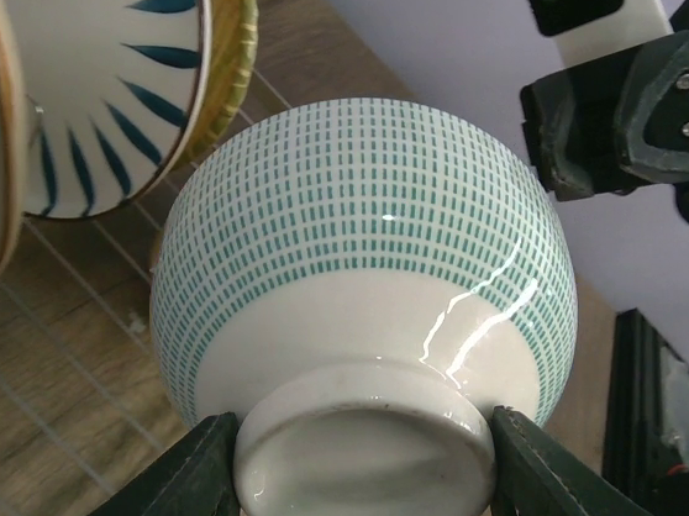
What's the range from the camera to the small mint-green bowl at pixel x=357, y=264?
Approximately 8.5 centimetres

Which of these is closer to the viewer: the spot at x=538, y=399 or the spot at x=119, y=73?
The spot at x=538, y=399

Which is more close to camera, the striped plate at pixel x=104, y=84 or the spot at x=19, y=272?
The striped plate at pixel x=104, y=84

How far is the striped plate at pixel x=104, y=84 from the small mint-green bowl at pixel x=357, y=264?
Approximately 21.3 centimetres

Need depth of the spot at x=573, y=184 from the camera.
Approximately 22.2 centimetres

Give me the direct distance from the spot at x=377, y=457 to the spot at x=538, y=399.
Approximately 4.0 centimetres

